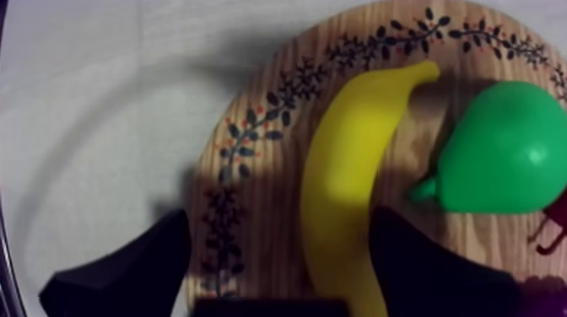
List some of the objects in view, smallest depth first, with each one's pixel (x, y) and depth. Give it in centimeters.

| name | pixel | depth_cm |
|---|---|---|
| green toy pear | [507, 153] | 11.6 |
| yellow banana | [348, 147] | 12.9 |
| round wooden board | [245, 210] | 15.8 |

